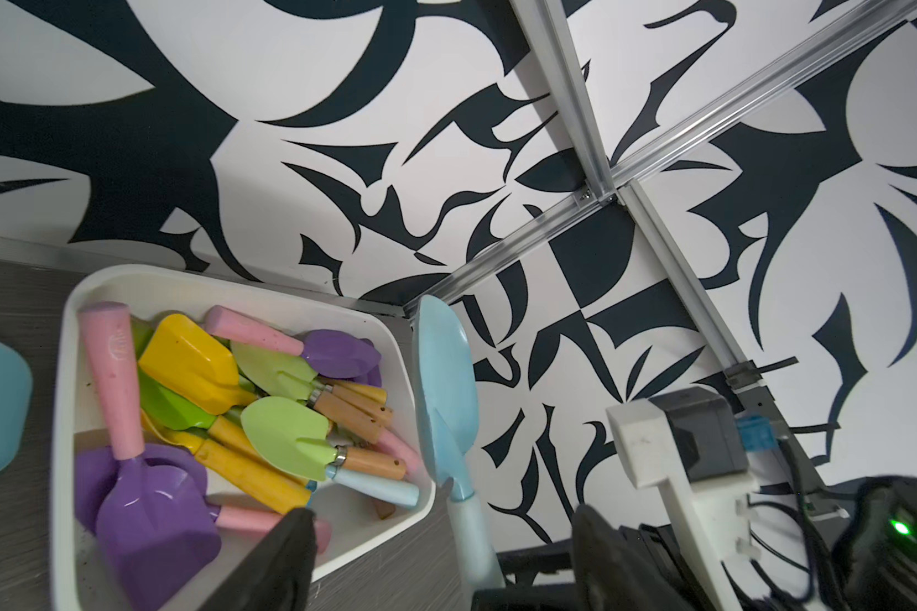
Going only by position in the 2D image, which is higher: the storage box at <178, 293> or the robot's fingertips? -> the storage box at <178, 293>
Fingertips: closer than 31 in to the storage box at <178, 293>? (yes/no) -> yes
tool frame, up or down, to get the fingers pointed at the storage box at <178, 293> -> down
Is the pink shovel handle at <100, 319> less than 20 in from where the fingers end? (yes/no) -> yes
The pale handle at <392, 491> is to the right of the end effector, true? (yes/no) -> no
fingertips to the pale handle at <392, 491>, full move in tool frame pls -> 1.9 in to the left / 10.6 in down / 9.2 in forward
